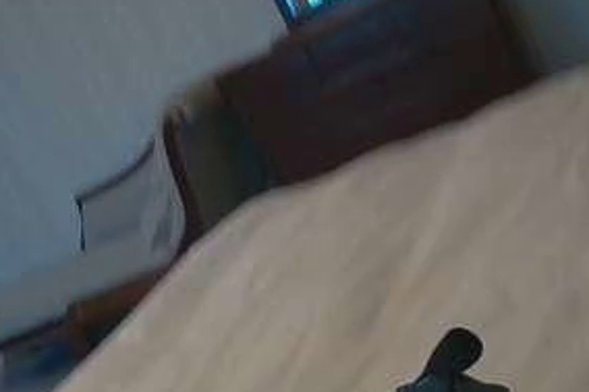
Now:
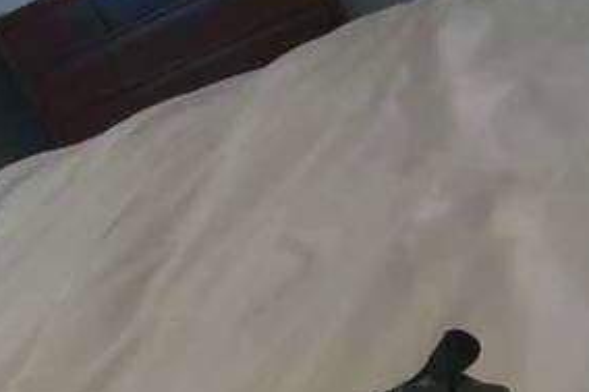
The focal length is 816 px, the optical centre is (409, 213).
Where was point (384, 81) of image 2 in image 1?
[567, 152]
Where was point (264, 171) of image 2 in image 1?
[468, 224]
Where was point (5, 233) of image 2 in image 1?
[257, 260]
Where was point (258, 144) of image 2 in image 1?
[462, 200]
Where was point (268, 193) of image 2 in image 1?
[472, 243]
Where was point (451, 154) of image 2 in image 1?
out of view
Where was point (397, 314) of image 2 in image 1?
[569, 340]
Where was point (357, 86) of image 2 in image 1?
[544, 154]
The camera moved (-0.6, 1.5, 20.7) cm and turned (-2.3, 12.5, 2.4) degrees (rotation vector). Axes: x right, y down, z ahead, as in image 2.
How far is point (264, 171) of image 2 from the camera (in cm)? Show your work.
Match in image 1: (468, 224)
Lens distortion: small
Corrected for the turn = (468, 224) rotated by (2.3, -12.5, -2.4) degrees = (289, 192)
Disparity in x = 289 - 264 = 25 px
Pixels from centre = 289 - 409 = -120 px
Depth = (focal length * move right - pixels from centre * move ahead) / disparity = (816 * (-0.6) - (-120) * 20.7) / 25 = (-489.6 - (-2484)) / 25 = 1994.4 / 25 = 79.8 cm
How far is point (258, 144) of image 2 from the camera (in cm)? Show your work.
Match in image 1: (462, 200)
Lens distortion: small
Corrected for the turn = (462, 200) rotated by (2.3, -12.5, -2.4) degrees = (282, 168)
Disparity in x = 282 - 258 = 24 px
Pixels from centre = 282 - 409 = -127 px
Depth = (focal length * move right - pixels from centre * move ahead) / disparity = (816 * (-0.6) - (-127) * 20.7) / 24 = (-489.6 - (-2628.9)) / 24 = 2139.3 / 24 = 89.1 cm
